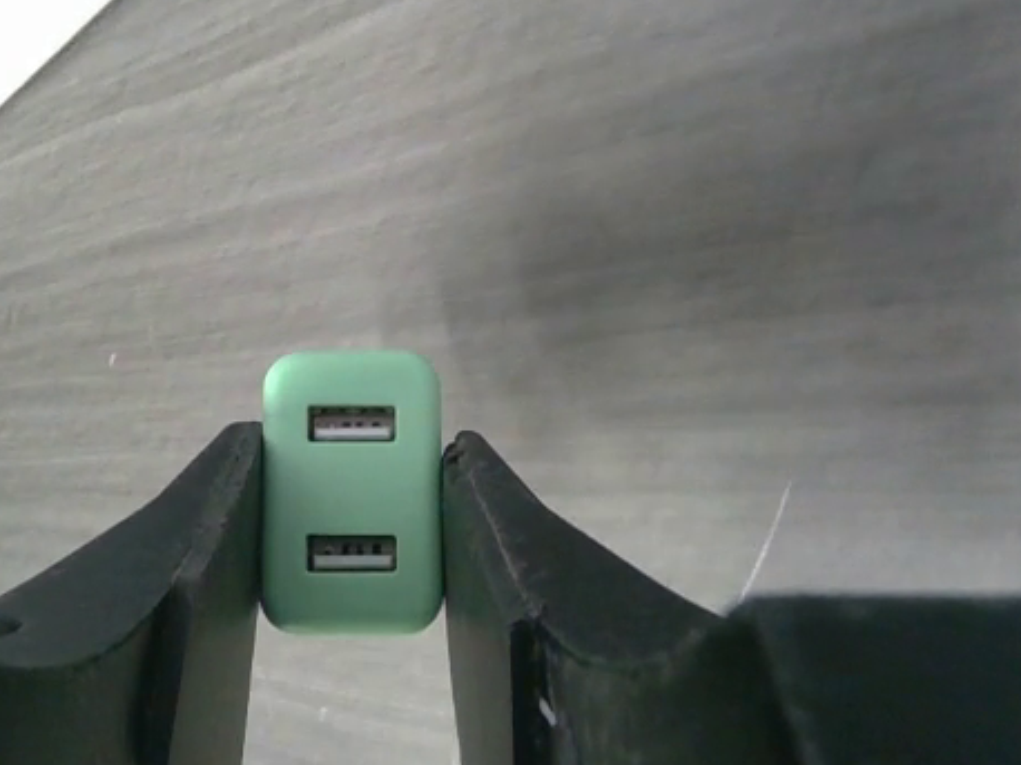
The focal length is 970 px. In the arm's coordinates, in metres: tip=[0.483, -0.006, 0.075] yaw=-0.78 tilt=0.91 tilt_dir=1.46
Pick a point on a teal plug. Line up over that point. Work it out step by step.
Teal plug: pixel (351, 402)
Spot straight below the gripper: (538, 373)
Error right in the picture ≈ 0.009 m (measured in the arm's xy plane; from this camera angle, the point appears left of the landing spot)
Error up in the picture ≈ 0.011 m (measured in the arm's xy plane; from this camera angle, the point appears below the landing spot)
Picture right, in the arm's axes = (cos(yaw), sin(yaw)) = (cos(-0.78), sin(-0.78)) = (0.711, -0.703)
Picture up, in the arm's axes = (-sin(yaw), cos(yaw)) = (0.703, 0.711)
Move = error right × picture right + error up × picture up = 0.009 × (0.711, -0.703) + 0.011 × (0.703, 0.711) = (0.014, 0.001) m
Target = tip + move = (0.483, -0.006) + (0.014, 0.001) = (0.497, -0.005) m
Length of the move = √(0.014² + 0.001²) = 0.014 m
Lined up before moving (within 0.02 m)? 0.014 < 0.02, so yes
